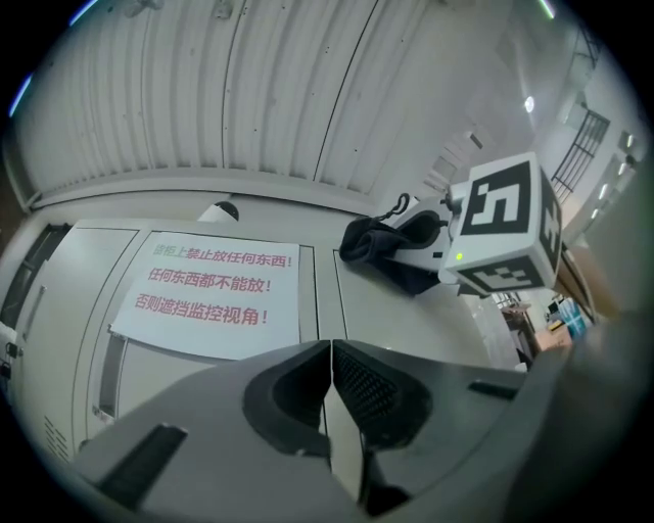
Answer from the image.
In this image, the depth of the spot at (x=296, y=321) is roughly 15 cm.
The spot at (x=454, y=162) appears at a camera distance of 273 cm.
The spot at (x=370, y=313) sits 18 cm from the camera.
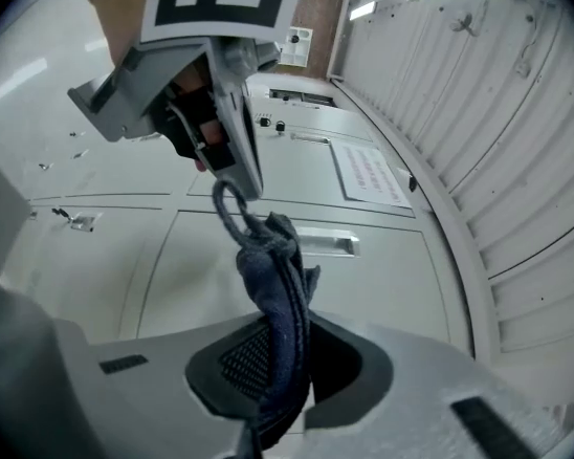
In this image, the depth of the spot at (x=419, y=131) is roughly 118 cm.
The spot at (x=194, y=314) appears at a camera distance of 14 cm.
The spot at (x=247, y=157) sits 11 cm from the camera.
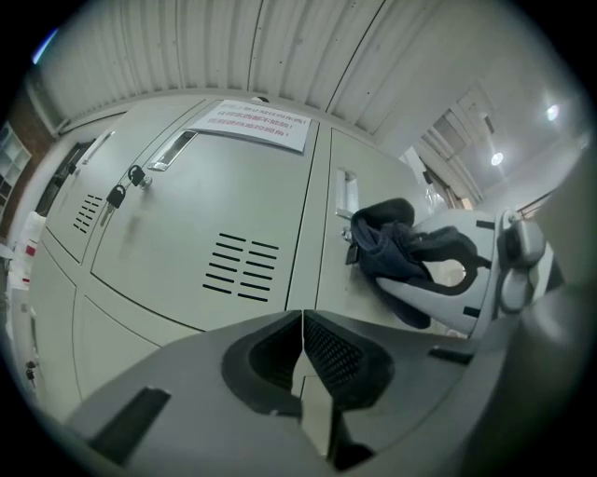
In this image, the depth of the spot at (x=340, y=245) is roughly 17 cm.
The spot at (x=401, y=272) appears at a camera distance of 10 cm.
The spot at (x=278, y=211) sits 16 cm from the camera.
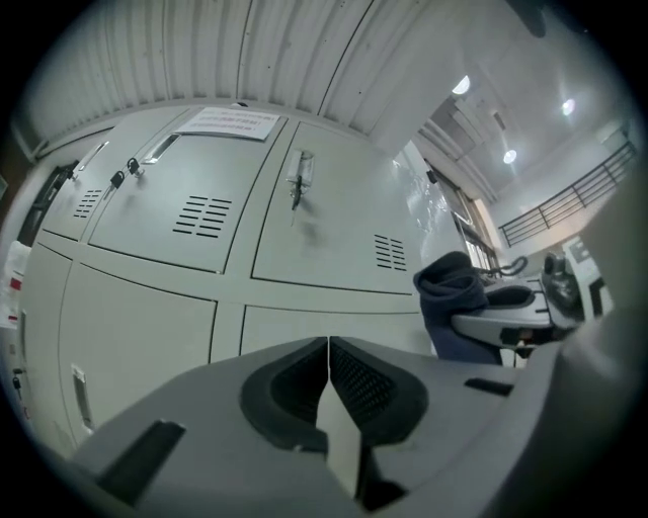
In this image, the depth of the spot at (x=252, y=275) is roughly 16 cm.
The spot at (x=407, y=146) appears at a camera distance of 187 cm.
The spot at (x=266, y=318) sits 15 cm from the camera.
